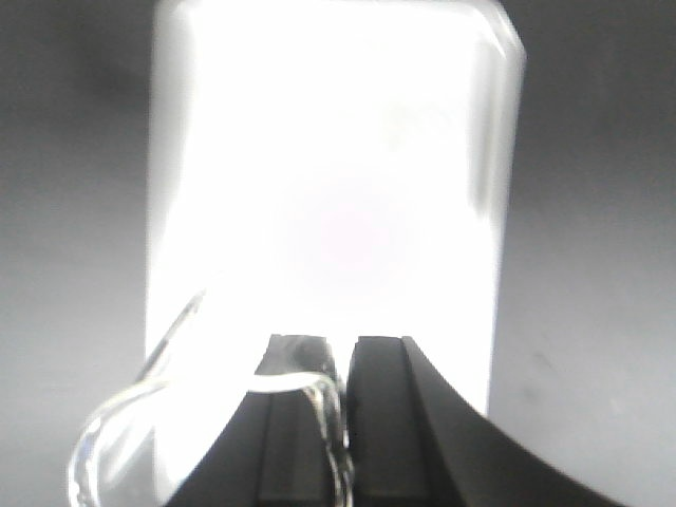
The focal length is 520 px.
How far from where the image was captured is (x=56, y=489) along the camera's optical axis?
0.823ft

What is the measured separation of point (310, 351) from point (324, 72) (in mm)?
159

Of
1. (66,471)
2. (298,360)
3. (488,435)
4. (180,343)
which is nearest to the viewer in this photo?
(488,435)

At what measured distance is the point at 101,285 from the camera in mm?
242

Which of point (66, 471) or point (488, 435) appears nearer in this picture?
point (488, 435)

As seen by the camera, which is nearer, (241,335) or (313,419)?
(313,419)

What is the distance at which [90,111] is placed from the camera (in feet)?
0.770

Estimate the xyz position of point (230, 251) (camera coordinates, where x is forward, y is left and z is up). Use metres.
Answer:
(0.238, 0.048, -0.007)

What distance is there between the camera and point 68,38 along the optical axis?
9.15 inches

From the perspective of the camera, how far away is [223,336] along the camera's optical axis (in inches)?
9.03

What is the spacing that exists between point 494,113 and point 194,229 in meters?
0.143

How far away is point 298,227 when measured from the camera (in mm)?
236

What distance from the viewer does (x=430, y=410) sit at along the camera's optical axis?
0.083m

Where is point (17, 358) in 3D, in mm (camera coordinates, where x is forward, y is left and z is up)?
(245, 148, -57)

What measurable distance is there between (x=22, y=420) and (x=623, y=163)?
0.983ft

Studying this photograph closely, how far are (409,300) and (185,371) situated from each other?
0.102 metres

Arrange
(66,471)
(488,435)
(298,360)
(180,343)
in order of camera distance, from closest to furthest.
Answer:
(488,435), (298,360), (180,343), (66,471)

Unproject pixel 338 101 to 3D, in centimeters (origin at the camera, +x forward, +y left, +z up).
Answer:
(23.1, -0.1, 5.9)

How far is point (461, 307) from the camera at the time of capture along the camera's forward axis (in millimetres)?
239

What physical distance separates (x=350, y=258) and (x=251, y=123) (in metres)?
0.074

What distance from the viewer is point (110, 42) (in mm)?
232

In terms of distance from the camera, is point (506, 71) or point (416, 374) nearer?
point (416, 374)

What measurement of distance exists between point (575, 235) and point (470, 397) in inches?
3.42
